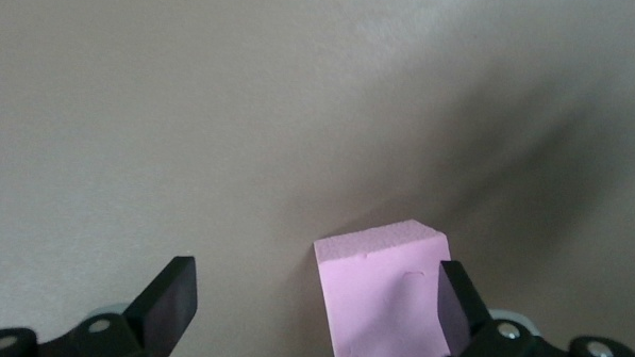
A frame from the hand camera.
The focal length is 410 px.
From the hand's current position, the pink block at pixel (377, 272) is to the right.
Ignoring sideways offset, the pink block at pixel (377, 272) is ahead of the fingertips along the tool axis by 1.7 cm.
